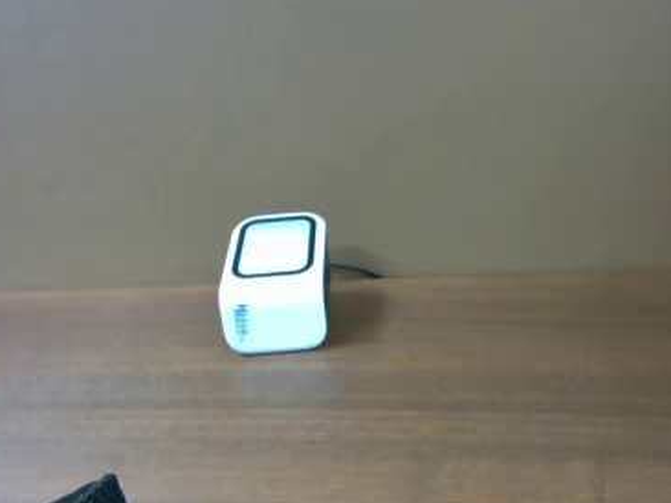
the white barcode scanner how wide
Around 9.2 cm.
How far from the camera would you say the white barcode scanner is?
Around 50.2 cm.
